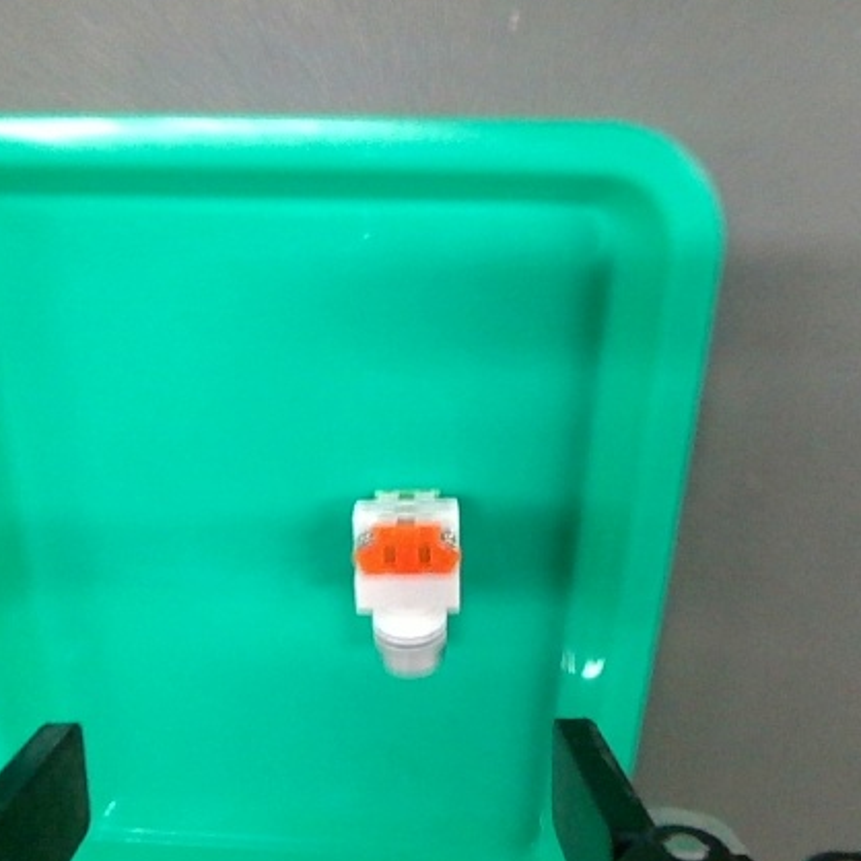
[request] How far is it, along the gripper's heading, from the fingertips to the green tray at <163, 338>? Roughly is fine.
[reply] 5 inches
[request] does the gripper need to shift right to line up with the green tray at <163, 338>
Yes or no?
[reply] no
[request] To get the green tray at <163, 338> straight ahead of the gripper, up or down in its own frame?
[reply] up
